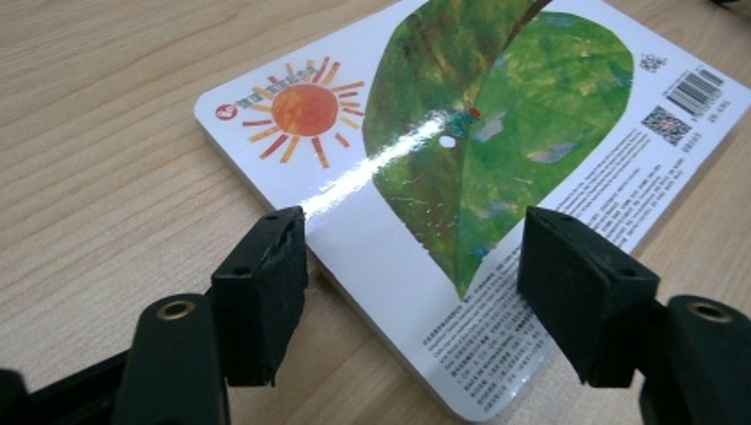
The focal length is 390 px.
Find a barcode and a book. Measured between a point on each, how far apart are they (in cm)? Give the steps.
Barcode: pixel (695, 92), depth ≈ 16.9 cm
Book: pixel (464, 110), depth ≈ 14.9 cm
Offset across the image ≈ 10.8 cm
Depth offset = 16.9 - 14.9 = 2.0 cm
Straight-line distance = √(offset across the image² + depth offset²) = √(10.8² + 2.0²) = 11.0 cm
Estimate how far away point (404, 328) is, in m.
0.108
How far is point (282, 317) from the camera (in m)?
0.077
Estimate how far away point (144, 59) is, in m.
0.147
